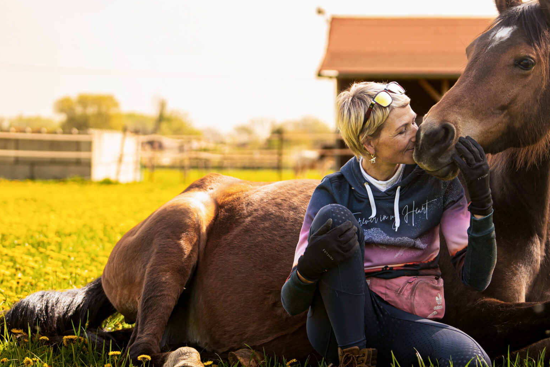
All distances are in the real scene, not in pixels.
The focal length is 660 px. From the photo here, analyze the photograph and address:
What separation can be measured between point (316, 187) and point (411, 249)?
2.44 ft

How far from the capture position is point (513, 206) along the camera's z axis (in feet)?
10.1

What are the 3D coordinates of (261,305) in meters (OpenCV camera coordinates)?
(-0.07, 0.61, 3.38)

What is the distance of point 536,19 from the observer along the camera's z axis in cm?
296

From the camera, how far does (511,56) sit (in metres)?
2.90

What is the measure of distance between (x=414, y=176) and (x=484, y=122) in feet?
1.29

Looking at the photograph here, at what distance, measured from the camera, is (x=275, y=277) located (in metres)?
3.38

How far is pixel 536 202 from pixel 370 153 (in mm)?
873

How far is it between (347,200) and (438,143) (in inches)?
20.0

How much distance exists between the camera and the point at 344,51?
2214 centimetres

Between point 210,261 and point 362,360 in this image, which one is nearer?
point 362,360

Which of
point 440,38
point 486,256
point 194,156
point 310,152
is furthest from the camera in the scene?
point 310,152

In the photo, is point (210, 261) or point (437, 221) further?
point (210, 261)

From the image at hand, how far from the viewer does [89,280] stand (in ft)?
17.9

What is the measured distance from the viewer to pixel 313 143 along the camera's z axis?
79291 mm

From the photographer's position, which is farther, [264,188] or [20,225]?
[20,225]

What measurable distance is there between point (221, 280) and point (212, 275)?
0.07 metres

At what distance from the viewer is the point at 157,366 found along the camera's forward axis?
125 inches

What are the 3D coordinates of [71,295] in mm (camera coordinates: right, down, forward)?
(-1213, 665, 4057)

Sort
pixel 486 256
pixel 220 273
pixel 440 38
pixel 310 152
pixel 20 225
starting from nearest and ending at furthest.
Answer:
pixel 486 256, pixel 220 273, pixel 20 225, pixel 440 38, pixel 310 152

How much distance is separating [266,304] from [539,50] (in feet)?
5.91

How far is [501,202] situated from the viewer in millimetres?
3079

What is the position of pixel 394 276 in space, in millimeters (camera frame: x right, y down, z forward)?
(529, 408, 2899)
